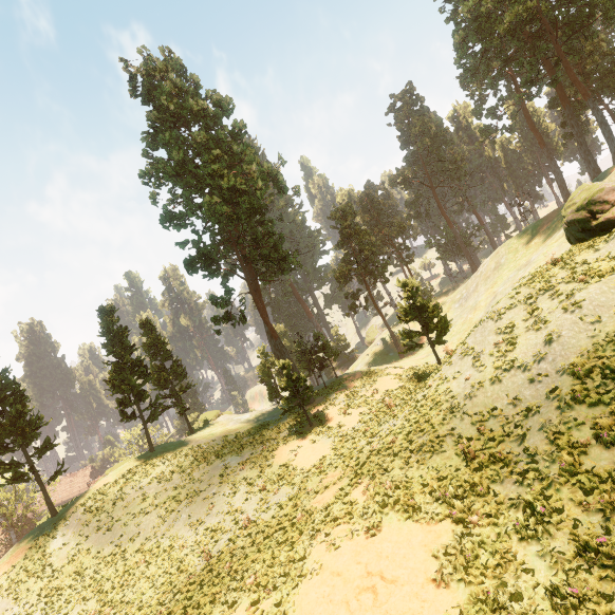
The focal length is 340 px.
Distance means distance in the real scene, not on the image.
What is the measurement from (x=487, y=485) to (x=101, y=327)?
3714cm

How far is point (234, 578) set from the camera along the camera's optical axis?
590 inches

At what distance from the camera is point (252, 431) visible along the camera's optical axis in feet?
115

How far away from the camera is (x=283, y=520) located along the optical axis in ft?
59.4

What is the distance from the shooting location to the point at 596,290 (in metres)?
13.4

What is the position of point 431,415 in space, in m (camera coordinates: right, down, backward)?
(6.02, 5.28, -16.70)

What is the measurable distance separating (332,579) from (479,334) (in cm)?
1341

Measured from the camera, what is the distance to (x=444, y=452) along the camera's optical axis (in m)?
14.1

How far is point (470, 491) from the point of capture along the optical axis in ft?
38.8

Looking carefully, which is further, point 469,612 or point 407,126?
point 407,126

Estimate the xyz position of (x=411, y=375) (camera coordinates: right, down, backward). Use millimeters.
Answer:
(9907, 6517, -32730)

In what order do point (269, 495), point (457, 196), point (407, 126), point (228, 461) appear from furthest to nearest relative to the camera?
point (457, 196)
point (407, 126)
point (228, 461)
point (269, 495)

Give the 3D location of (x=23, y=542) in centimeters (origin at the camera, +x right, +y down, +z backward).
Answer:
(-2367, 1957, -2766)

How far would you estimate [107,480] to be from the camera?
31.7 m

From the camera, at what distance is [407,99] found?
61193mm

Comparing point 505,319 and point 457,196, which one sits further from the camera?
point 457,196

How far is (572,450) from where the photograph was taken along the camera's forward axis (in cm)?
989

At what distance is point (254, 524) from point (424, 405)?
12.1 m

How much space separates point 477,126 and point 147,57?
230ft

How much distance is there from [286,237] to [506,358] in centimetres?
6719

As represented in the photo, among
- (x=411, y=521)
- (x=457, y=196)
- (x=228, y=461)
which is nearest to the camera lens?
(x=411, y=521)

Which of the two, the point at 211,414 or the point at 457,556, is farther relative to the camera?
the point at 211,414

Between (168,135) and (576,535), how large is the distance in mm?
39665
